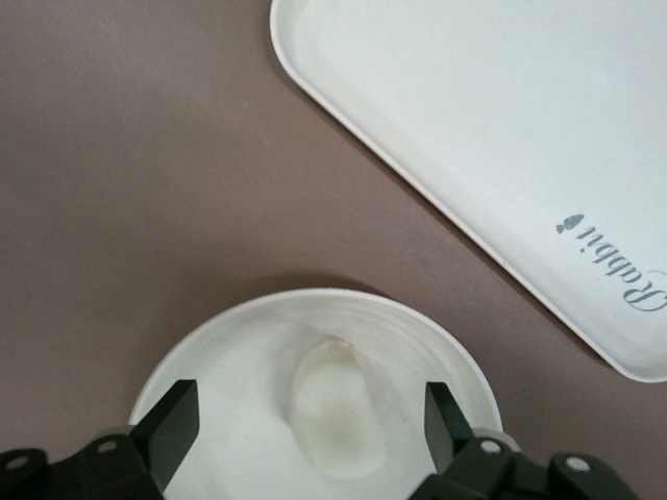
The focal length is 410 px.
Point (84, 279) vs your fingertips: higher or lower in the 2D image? Point (84, 279) is higher in the 2D image.
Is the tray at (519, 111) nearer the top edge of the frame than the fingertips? Yes.
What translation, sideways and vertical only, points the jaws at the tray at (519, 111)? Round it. Slide 11 cm to the right and 13 cm up.
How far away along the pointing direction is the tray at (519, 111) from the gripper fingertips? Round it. 6 cm forward.
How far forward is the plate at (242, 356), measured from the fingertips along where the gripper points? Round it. Roughly 5 cm ahead of the tips.
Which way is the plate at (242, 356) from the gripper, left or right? The answer is left.
